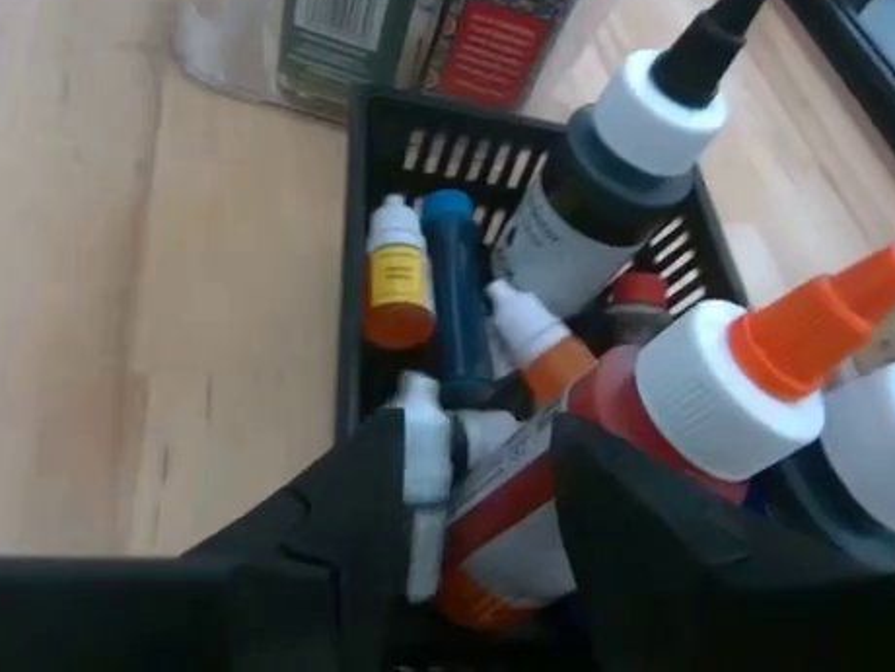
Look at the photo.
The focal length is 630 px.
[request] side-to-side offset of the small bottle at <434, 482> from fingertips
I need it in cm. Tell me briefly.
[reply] Best guess: 1.0 cm to the left.
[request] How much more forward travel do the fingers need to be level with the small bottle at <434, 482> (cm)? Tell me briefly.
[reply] Something like 1.5 cm.
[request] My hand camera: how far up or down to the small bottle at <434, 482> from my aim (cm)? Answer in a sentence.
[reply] Nudge it 2.1 cm down.
